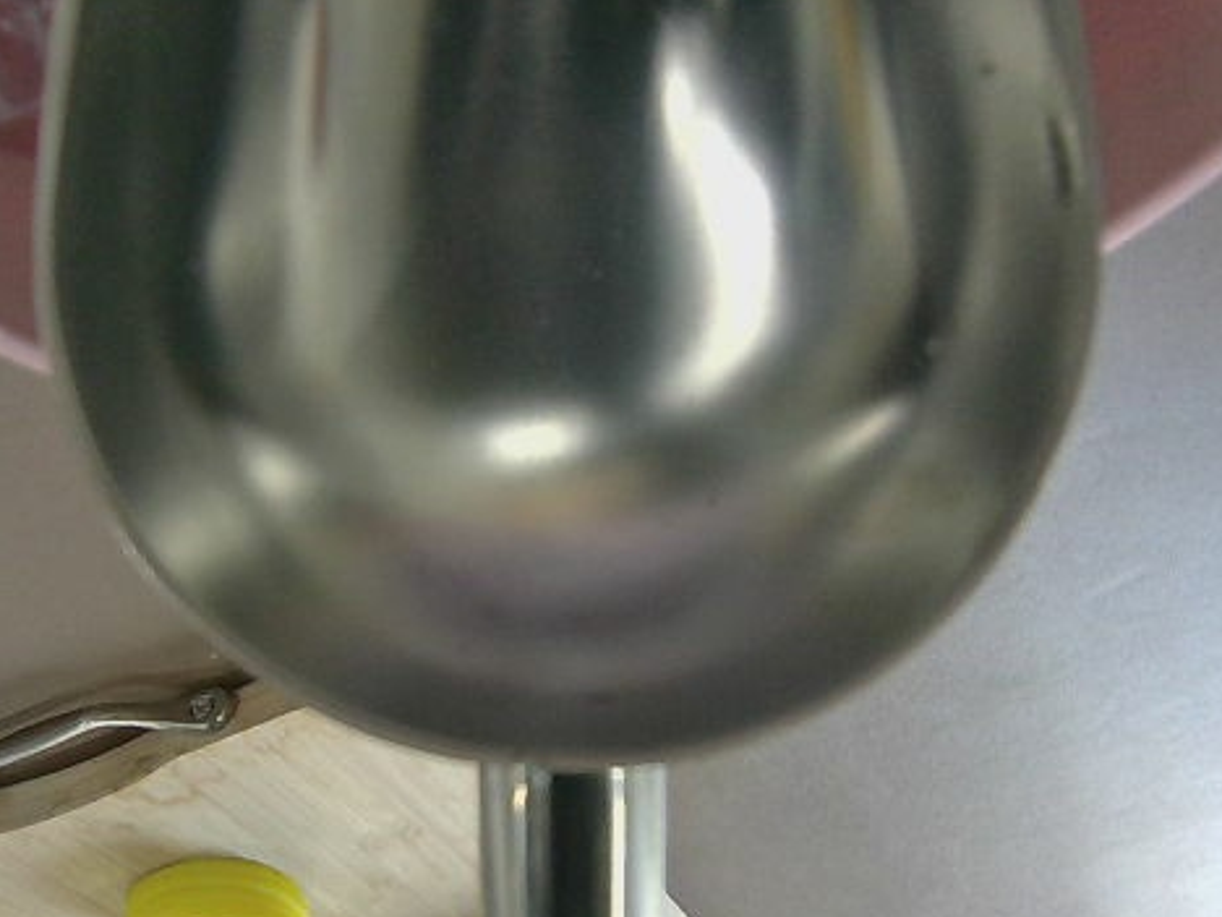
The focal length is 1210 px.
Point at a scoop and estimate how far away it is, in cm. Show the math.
Location: (570, 320)
Opposite edges: (126, 518), (1014, 518)
Span in the image = 1014 - 126 = 888 px
Actual span ~ 9.4 cm
Depth = focal length * actual span / span in the image = 1210 * 9.4 / 888 = 12.8 cm
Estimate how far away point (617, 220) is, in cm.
12.1
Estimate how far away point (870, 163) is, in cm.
12.5
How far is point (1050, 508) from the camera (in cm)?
31.2
